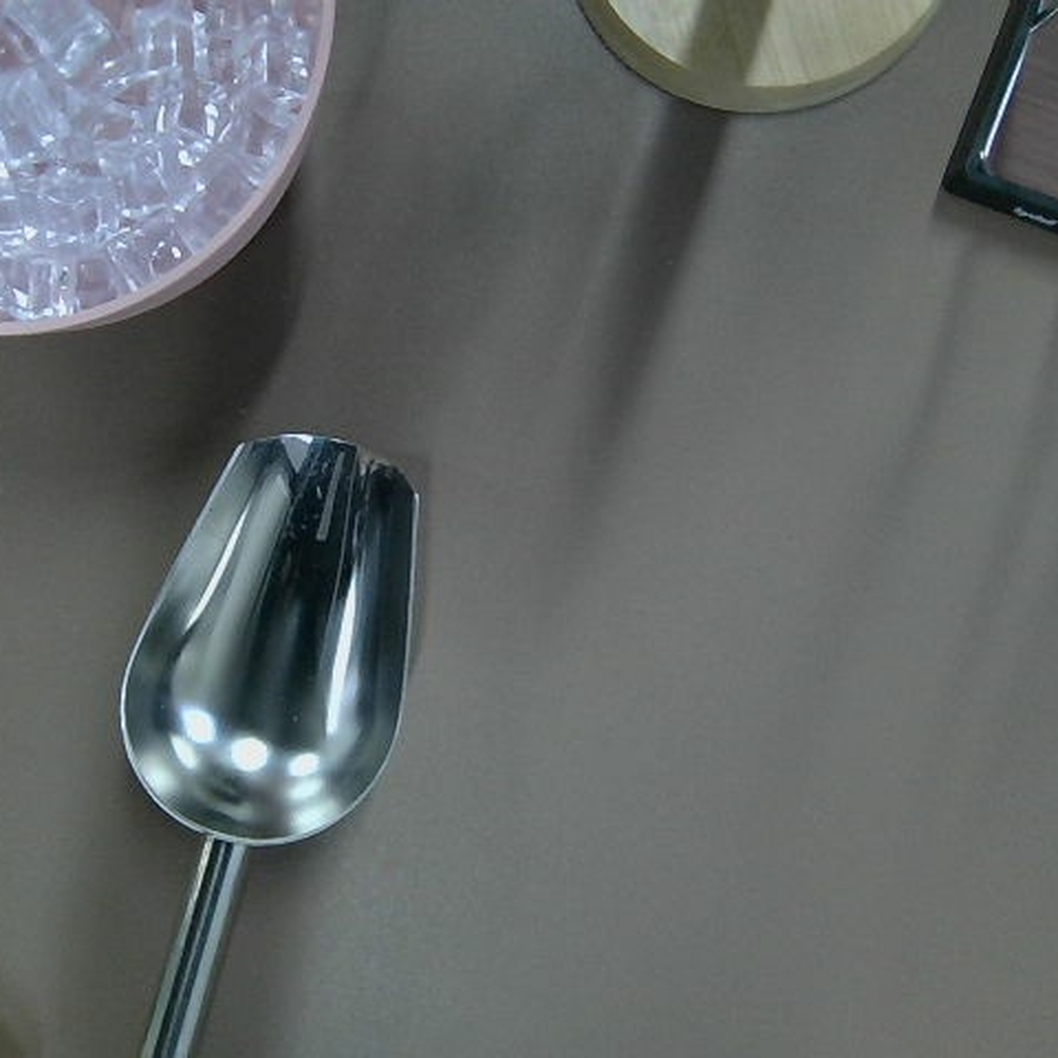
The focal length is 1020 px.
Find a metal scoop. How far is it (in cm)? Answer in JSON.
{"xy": [278, 642], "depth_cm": 36.9}
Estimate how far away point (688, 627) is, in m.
0.392
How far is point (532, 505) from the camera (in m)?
0.394
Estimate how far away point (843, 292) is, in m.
0.389
